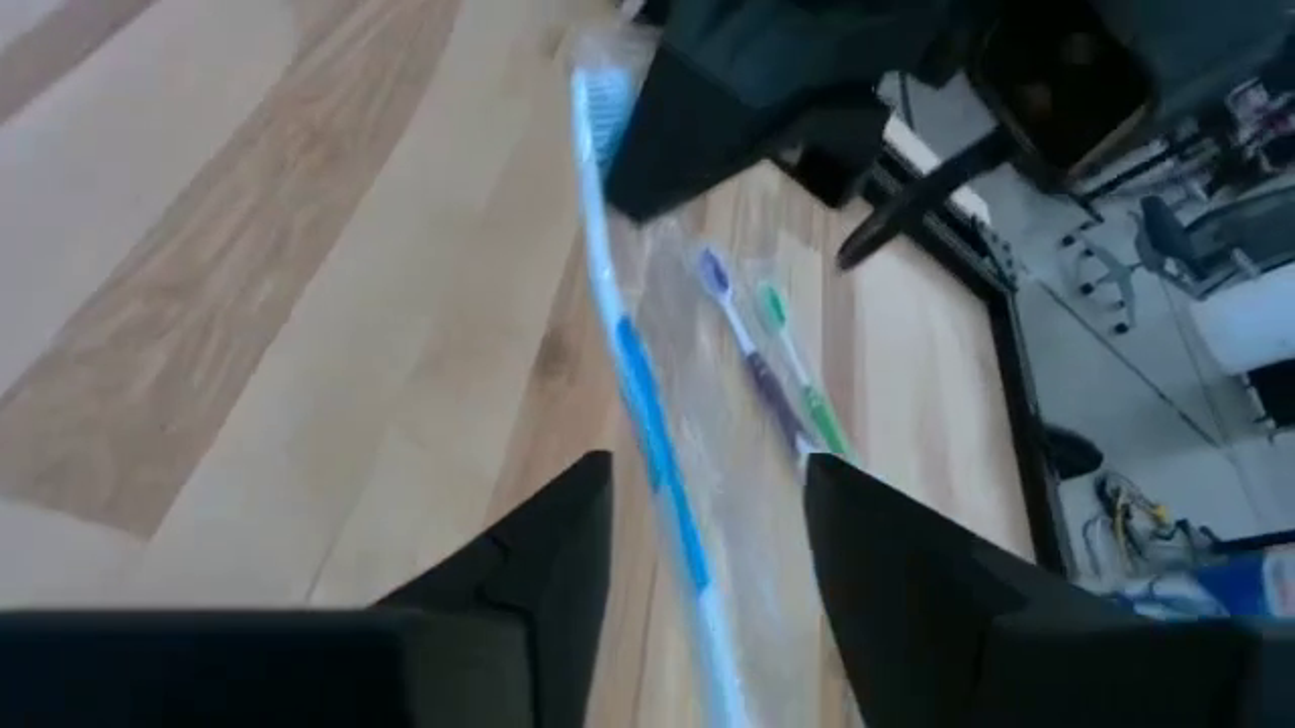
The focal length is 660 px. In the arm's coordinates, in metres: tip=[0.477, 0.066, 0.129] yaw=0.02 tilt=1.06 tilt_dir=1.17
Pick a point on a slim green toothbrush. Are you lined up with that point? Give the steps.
Slim green toothbrush: at (775, 320)
Where the gripper would land if lowered straight down: (416, 617)
Gap right in the image ~ 0.164 m
Gap up in the image ~ 0.175 m
Image right, in the arm's axes = (cos(yaw), sin(yaw)) = (cos(0.02), sin(0.02)) = (1.000, 0.020)
Image up, in the arm's axes = (-sin(yaw), cos(yaw)) = (-0.020, 1.000)
Move = gap right * image right + gap up * image up = 0.164 * (1.000, 0.020) + 0.175 * (-0.020, 1.000) = (0.161, 0.178) m
New position = tip + move = (0.477, 0.066) + (0.161, 0.178) = (0.638, 0.244) m
Length of the move = sqrt(0.161**2 + 0.178**2) = 0.240 m
Lined up (within 0.02 m)? 0.240 >= 0.02, so no
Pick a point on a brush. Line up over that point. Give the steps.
Brush: at (717, 284)
Where the gripper would land if lowered straight down: (416, 617)
Gap right in the image ~ 0.125 m
Gap up in the image ~ 0.185 m
Image right, in the arm's axes = (cos(yaw), sin(yaw)) = (cos(0.02), sin(0.02)) = (1.000, 0.020)
Image up, in the arm's axes = (-sin(yaw), cos(yaw)) = (-0.020, 1.000)
Move = gap right * image right + gap up * image up = 0.125 * (1.000, 0.020) + 0.185 * (-0.020, 1.000) = (0.121, 0.188) m
New position = tip + move = (0.477, 0.066) + (0.121, 0.188) = (0.598, 0.254) m
Length of the move = sqrt(0.121**2 + 0.188**2) = 0.224 m
Lined up already (within 0.02 m)? 0.224 >= 0.02, so no
